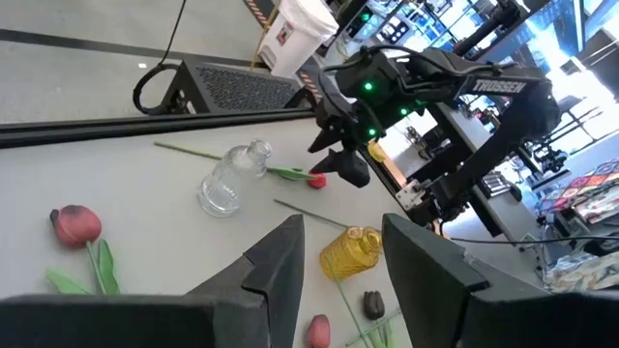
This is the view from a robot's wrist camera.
Does point (395, 53) or point (542, 16) sit farther from the camera?
Answer:
Point (542, 16)
Find the distance between point (542, 16) and point (301, 181).
Answer:
106.1 cm
What's the range from the camera to point (587, 73)?
Answer:
398.8 cm
So how far away from us is point (240, 170) in this picture?
Answer:
39.8 cm
